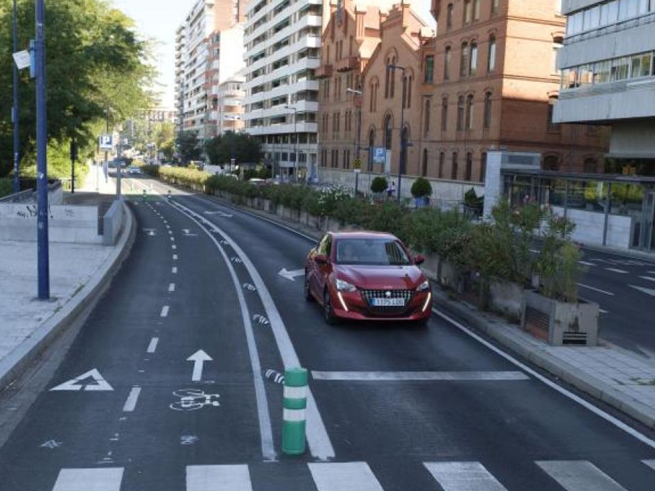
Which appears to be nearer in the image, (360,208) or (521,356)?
(521,356)

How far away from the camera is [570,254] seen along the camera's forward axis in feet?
39.9

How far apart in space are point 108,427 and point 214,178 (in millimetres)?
61071

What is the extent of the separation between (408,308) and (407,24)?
64.3 metres

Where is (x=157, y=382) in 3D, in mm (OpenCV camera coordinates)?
(-2207, 1769, 9676)

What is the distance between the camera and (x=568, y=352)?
11.6 m

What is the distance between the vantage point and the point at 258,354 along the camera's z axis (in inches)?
445

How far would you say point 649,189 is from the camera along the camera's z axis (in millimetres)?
33156

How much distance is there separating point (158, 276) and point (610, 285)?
40.9ft

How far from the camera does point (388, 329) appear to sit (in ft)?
44.2

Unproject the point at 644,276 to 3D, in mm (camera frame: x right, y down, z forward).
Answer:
(9993, 989, 24023)

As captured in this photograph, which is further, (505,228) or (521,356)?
(505,228)

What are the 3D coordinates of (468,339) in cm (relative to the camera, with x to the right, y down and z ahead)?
(240, 160, 1289)

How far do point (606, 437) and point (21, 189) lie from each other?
38129 millimetres

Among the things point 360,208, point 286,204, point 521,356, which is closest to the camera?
point 521,356

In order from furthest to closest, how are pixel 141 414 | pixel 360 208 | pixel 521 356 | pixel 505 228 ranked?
pixel 360 208 > pixel 505 228 > pixel 521 356 > pixel 141 414

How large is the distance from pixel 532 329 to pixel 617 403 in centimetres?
354

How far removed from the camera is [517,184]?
45.1m

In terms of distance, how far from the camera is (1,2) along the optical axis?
38925 millimetres

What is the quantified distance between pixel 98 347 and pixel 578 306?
7.58 m

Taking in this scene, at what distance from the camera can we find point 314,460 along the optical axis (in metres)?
7.10

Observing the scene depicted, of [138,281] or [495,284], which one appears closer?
[495,284]

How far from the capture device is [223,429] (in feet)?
25.9
